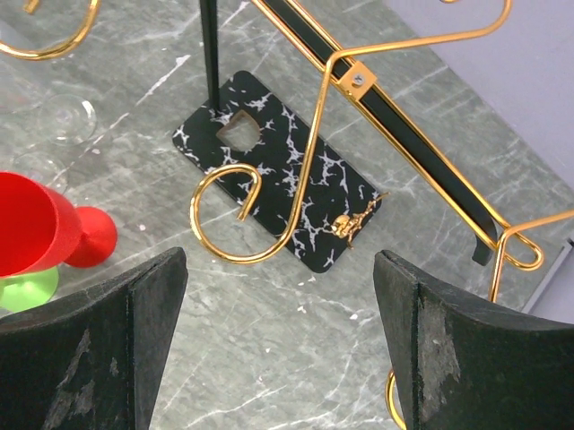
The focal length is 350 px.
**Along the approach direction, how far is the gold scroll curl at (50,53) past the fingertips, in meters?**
Approximately 0.093 meters

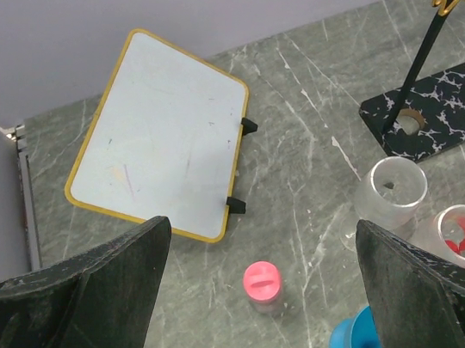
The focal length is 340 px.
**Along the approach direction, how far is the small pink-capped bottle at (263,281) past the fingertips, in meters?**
Approximately 0.068 meters

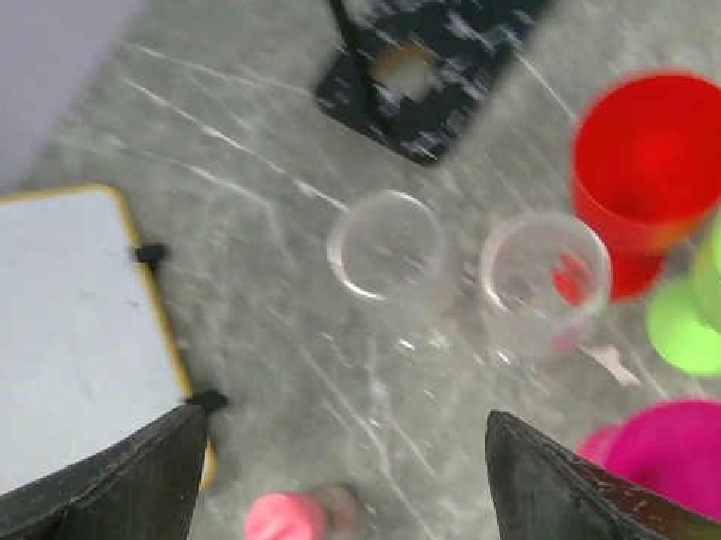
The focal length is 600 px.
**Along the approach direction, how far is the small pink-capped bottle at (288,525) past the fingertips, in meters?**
Approximately 0.062 meters

